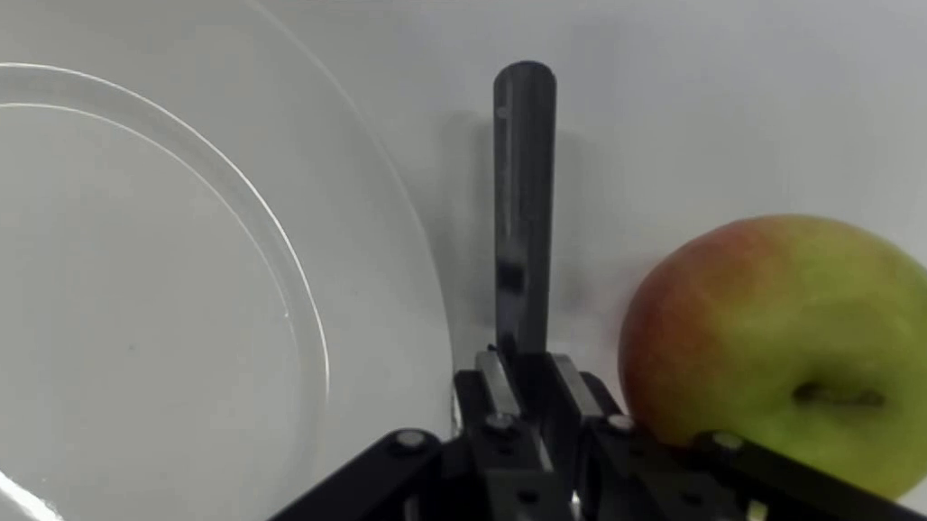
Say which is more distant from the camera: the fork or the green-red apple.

the fork

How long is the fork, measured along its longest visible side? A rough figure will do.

0.08 m

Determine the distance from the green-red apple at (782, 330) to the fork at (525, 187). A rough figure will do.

0.07 m

